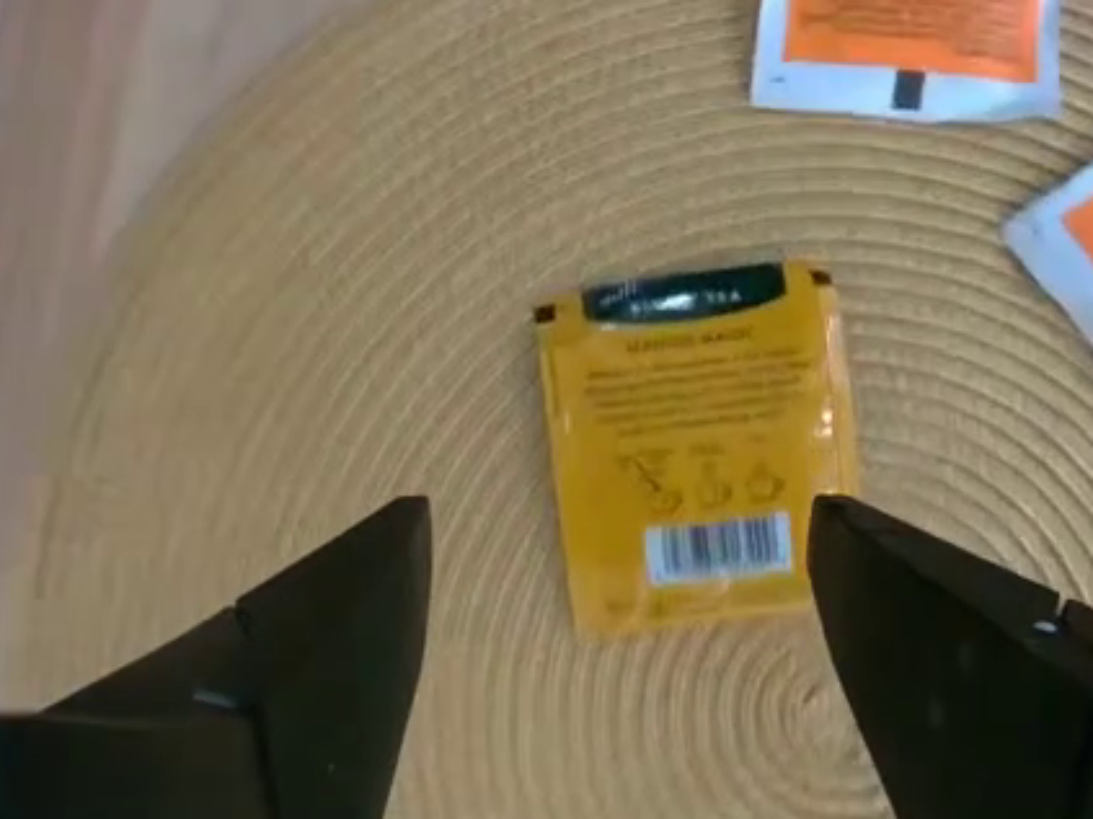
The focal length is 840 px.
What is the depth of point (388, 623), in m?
0.083
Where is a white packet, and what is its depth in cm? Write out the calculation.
Location: (887, 50)
Endpoints: (758, 29), (1058, 29)
Size in the image = 1058 - 758 = 300 px
Physical size: about 6.7 cm
Depth = focal length * physical size / size in the image = 840 * 6.7 / 300 = 18.8 cm
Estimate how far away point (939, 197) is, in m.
0.186
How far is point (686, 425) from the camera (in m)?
0.182
